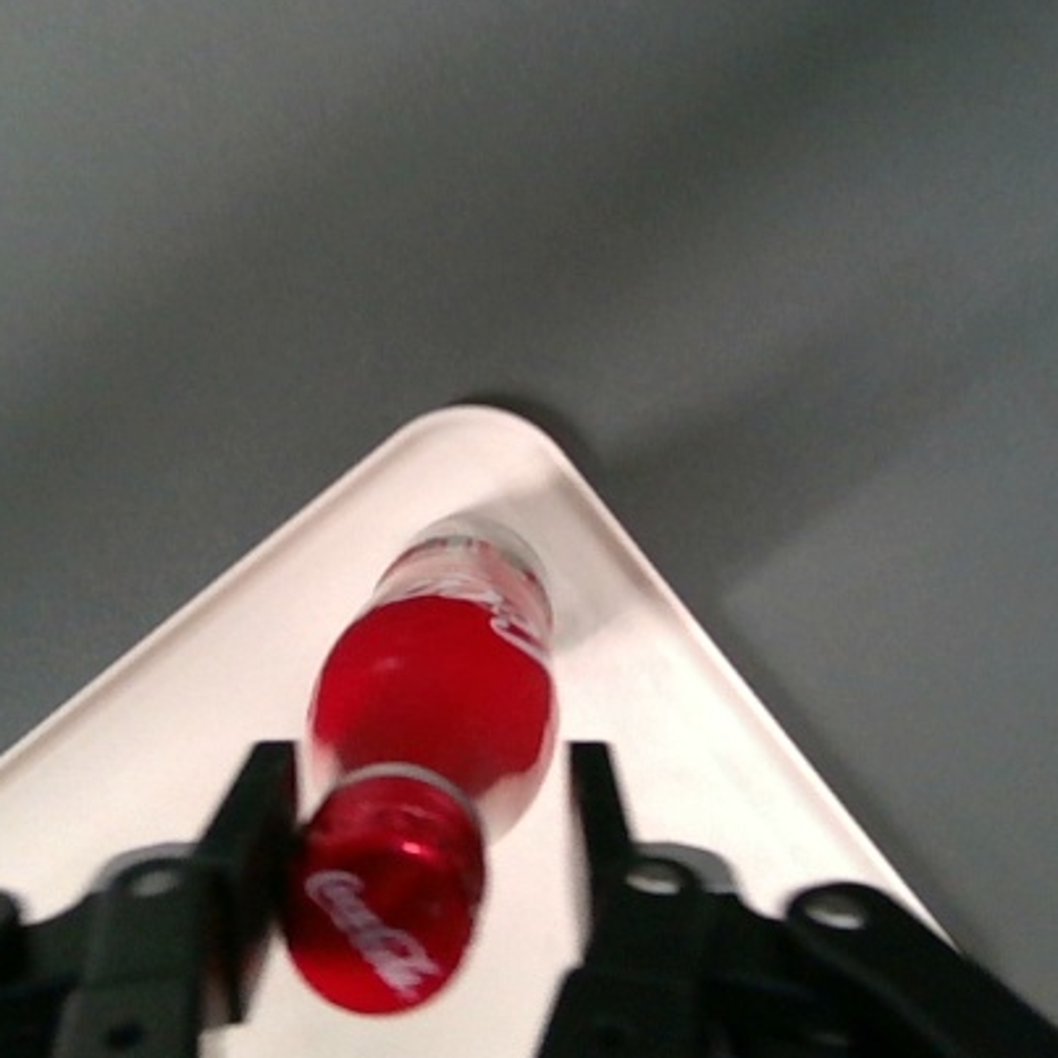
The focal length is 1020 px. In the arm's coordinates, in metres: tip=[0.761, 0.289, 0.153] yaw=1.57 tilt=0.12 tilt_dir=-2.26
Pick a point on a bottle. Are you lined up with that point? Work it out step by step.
Bottle: at (431, 710)
Going straight down, the gripper lands at: (418, 795)
Gap right in the image ~ 0.001 m
Gap up in the image ~ 0.010 m
Image right, in the arm's axes = (cos(yaw), sin(yaw)) = (cos(1.57), sin(1.57)) = (0.001, 1.000)
Image up, in the arm's axes = (-sin(yaw), cos(yaw)) = (-1.000, 0.001)
Move = gap right * image right + gap up * image up = 0.001 * (0.001, 1.000) + 0.010 * (-1.000, 0.001) = (-0.010, 0.001) m
Goal = tip + move = (0.761, 0.289) + (-0.010, 0.001) = (0.751, 0.290) m
Length of the move = sqrt((-0.010)**2 + 0.001**2) = 0.010 m
Lined up (within 0.02 m)? 0.010 < 0.02, so yes
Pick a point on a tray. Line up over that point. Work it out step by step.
Tray: at (103, 791)
Going straight down, the gripper lands at: (418, 795)
Gap right in the image ~ -0.127 m
Gap up in the image ~ -0.062 m
Image right, in the arm's axes = (cos(yaw), sin(yaw)) = (cos(1.57), sin(1.57)) = (0.001, 1.000)
Image up, in the arm's axes = (-sin(yaw), cos(yaw)) = (-1.000, 0.001)
Move = gap right * image right + gap up * image up = -0.127 * (0.001, 1.000) + (-0.062) * (-1.000, 0.001) = (0.062, -0.127) m
Goal = tip + move = (0.761, 0.289) + (0.062, -0.127) = (0.823, 0.162) m
Length of the move = sqrt(0.062**2 + (-0.127)**2) = 0.141 m
Already lined up (within 0.02 m)? 0.141 >= 0.02, so no
